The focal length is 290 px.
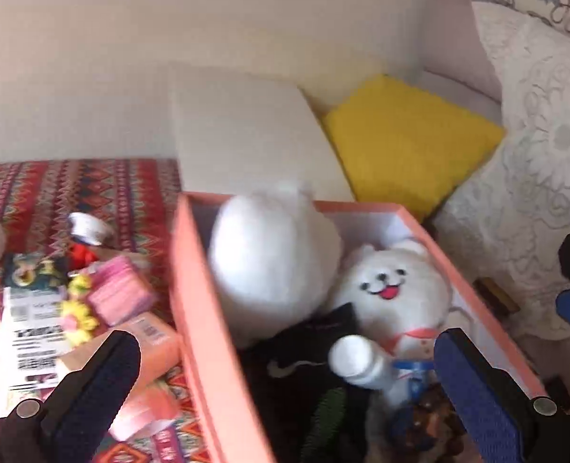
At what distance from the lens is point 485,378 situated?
2.29 inches

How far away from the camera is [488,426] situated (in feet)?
0.161

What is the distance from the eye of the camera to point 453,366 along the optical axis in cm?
7.4

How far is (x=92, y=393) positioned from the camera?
6.3cm

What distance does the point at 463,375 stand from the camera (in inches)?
2.66

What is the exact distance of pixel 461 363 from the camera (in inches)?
2.74

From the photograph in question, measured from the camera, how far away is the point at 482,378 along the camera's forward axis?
5.8cm

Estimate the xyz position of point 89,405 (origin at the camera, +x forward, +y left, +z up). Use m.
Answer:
(0.060, 0.054, -0.049)

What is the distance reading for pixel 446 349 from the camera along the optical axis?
8.1cm

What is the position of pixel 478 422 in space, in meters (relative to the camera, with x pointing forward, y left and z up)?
(0.054, -0.050, -0.050)
